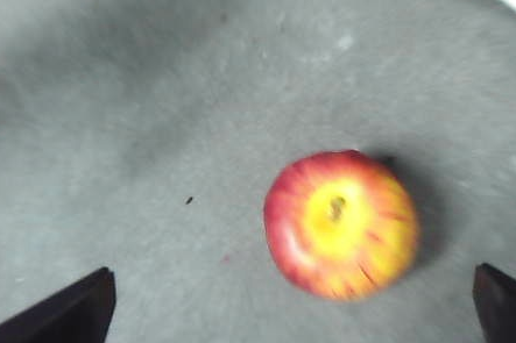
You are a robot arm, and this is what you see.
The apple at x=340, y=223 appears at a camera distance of 9.2 inches.
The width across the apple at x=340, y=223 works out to 2.8 inches.
